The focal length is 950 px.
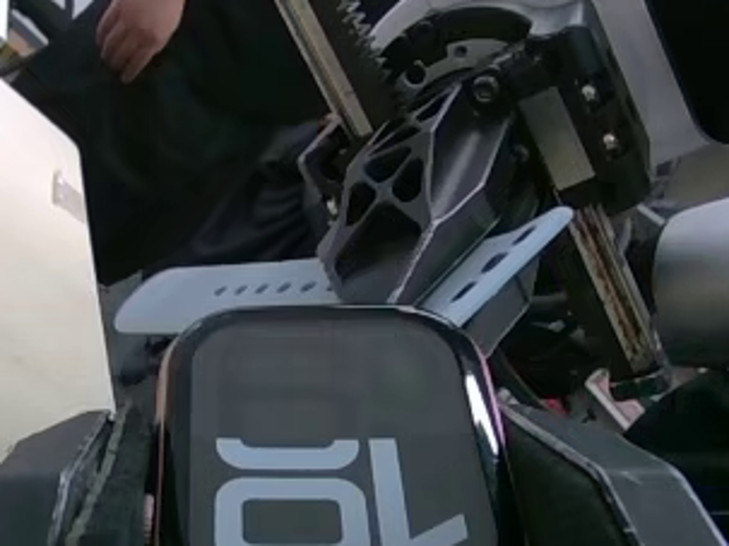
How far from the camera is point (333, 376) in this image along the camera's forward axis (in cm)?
9.9

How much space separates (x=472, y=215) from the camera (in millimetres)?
154

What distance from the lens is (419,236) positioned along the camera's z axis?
0.149m

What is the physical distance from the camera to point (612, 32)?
0.179 metres

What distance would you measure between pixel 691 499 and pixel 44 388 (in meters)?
0.332

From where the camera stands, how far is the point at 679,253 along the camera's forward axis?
0.318m

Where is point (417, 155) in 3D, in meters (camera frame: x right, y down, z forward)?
(0.008, -0.018, 0.156)

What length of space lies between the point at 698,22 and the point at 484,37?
3.8 cm

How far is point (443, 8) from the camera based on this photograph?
20.2 centimetres

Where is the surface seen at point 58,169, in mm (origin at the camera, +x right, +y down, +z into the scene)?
(-199, -68, 608)

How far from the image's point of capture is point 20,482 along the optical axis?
7.4cm

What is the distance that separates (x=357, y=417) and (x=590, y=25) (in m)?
0.106

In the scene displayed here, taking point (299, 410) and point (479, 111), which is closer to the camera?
point (299, 410)

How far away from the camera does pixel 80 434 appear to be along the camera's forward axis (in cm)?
8.8

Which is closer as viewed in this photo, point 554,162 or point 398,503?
point 398,503

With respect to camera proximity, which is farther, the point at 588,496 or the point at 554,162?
the point at 554,162

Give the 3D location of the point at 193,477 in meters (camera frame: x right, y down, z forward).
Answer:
(-0.016, 0.019, 0.087)

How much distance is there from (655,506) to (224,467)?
3.8cm

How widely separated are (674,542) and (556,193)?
0.115 m

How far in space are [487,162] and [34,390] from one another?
26.0cm

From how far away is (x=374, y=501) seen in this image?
8.7 centimetres
